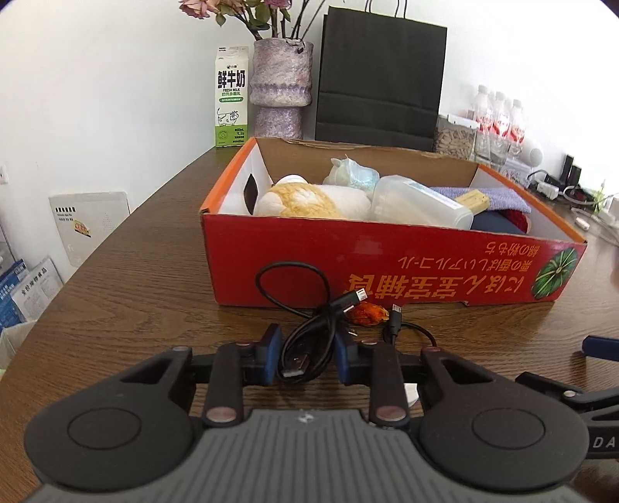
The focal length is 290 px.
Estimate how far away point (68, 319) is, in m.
0.170
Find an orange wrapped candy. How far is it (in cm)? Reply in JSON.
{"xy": [366, 314], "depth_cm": 18.8}
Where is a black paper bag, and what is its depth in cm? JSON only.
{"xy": [381, 77], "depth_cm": 50.2}
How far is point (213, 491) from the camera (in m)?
0.035
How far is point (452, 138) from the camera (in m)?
0.559
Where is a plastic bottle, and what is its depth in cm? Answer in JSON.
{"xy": [422, 205], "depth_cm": 21.9}
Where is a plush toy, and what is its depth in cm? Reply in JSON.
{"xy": [306, 201], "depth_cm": 21.9}
